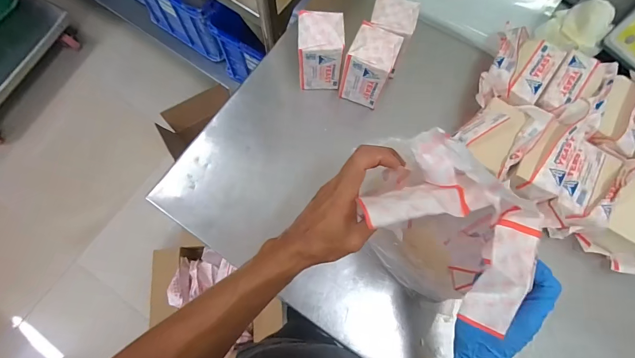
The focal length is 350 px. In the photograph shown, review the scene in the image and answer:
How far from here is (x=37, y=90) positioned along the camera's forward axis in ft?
5.182

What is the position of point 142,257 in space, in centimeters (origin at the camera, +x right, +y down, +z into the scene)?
(-74.9, 33.5, 149.9)

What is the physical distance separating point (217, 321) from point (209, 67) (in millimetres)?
1254

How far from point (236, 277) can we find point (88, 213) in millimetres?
2012

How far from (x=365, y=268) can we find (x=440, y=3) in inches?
22.35

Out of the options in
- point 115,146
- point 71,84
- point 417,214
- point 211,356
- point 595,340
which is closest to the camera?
point 417,214

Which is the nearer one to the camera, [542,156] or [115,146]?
[542,156]

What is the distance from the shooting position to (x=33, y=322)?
137.4cm

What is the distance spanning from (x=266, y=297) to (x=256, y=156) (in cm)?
28.8

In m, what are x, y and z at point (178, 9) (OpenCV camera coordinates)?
(-0.465, -0.569, 1.158)

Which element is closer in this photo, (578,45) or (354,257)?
(354,257)

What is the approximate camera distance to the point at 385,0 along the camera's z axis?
52.6 centimetres

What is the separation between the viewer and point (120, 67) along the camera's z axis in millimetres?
1904

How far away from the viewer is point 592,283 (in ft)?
1.750

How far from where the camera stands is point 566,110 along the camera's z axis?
538mm

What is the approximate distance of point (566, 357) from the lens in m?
0.510

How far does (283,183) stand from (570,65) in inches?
20.26

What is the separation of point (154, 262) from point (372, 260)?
1020 millimetres

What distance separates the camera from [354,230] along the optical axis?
339 mm

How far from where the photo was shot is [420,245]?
0.471 meters

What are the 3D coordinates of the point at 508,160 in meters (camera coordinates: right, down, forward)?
(0.288, -0.028, 0.523)

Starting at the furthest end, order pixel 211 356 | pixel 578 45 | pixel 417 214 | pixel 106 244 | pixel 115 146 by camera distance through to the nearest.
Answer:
1. pixel 115 146
2. pixel 106 244
3. pixel 578 45
4. pixel 211 356
5. pixel 417 214
